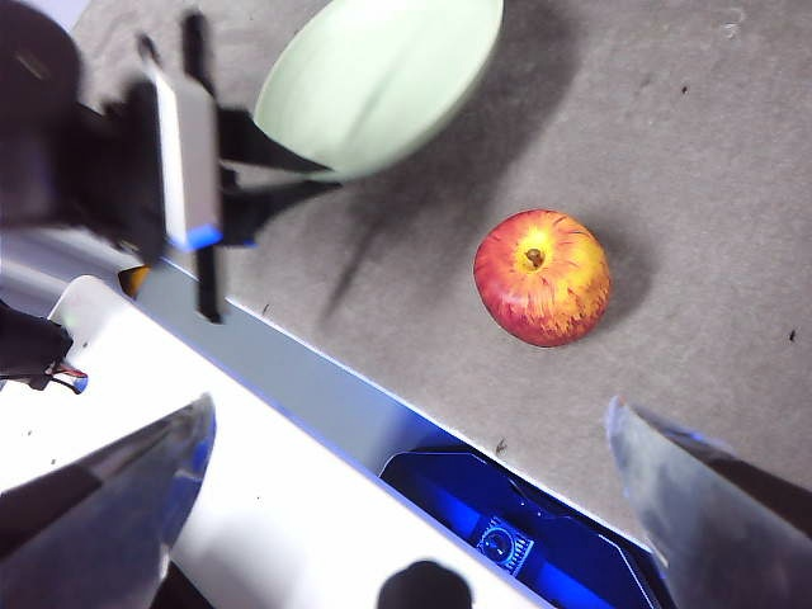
If this photo were flipped horizontally, which side would the apple be on, left or right? -> left
If the gripper must move toward the apple, should it shift left or right in this view? -> right
